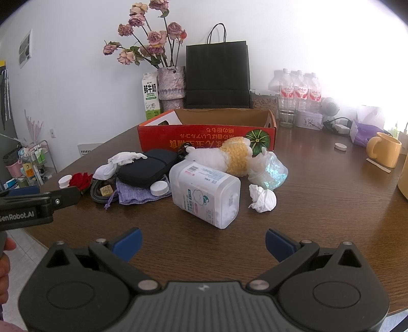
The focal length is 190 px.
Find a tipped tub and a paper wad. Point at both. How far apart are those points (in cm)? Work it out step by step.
Tipped tub: pixel (205, 195), depth ≈ 21.2 cm
Paper wad: pixel (262, 198), depth ≈ 24.6 cm
Gap in the image plane ≈ 7.7 cm
Depth gap = 24.6 − 21.2 = 3.4 cm
Distance = √(gap in the image plane² + depth gap²) = √(7.7² + 3.4²) = 8.4 cm
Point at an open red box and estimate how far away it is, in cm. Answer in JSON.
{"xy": [207, 139], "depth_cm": 39.9}
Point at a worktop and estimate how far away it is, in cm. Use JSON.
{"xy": [318, 204], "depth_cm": 25.6}
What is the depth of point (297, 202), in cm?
26.5
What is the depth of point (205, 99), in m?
0.711
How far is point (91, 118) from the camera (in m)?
1.058
